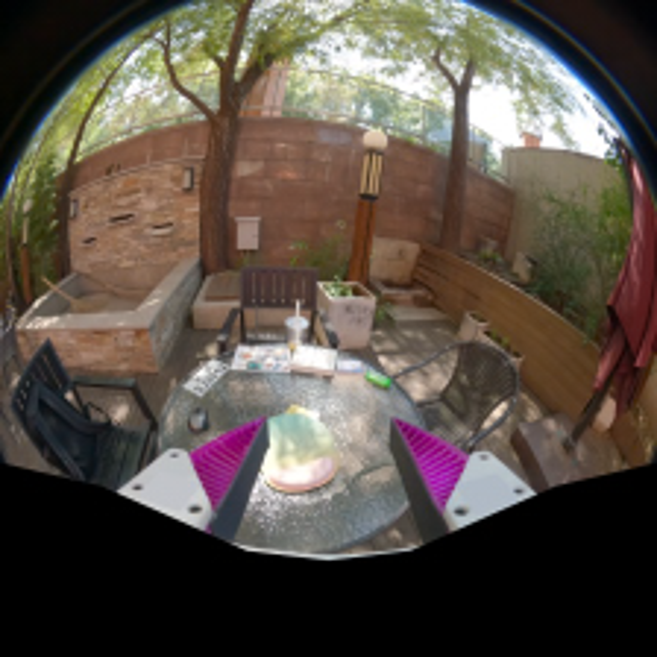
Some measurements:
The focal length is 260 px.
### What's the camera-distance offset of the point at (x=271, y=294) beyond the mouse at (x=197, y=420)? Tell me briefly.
97 centimeters.

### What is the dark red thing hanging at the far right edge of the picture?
It is a piece of dark red fabric that looks like a folded patio umbrella.

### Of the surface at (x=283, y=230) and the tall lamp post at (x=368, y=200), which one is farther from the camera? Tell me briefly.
The surface at (x=283, y=230) is the farther one.

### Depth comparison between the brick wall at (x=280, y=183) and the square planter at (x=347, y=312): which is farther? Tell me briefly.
The brick wall is the farther one.

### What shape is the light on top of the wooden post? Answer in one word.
Round

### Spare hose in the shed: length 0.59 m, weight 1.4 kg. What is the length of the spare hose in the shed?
The spare hose is 0.59 m long.

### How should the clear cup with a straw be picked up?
Grip it gently around the sides and keep it upright so that nothing spills.

